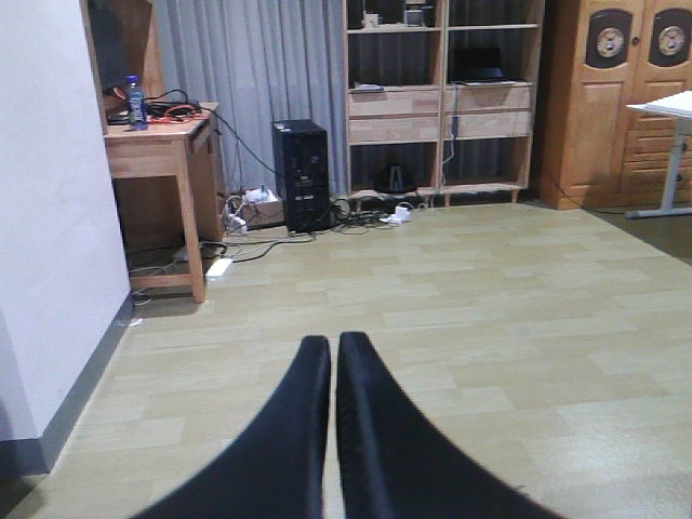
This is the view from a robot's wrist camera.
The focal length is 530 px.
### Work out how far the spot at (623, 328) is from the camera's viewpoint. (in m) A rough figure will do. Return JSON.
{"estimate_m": 2.0}

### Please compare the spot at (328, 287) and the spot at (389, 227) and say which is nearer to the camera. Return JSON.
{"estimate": "spot at (328, 287)"}

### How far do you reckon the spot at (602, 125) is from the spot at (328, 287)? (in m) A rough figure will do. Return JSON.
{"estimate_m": 2.0}

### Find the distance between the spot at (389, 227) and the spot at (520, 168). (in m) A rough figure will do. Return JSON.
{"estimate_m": 1.1}

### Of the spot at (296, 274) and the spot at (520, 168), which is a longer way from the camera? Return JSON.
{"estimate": "spot at (520, 168)"}

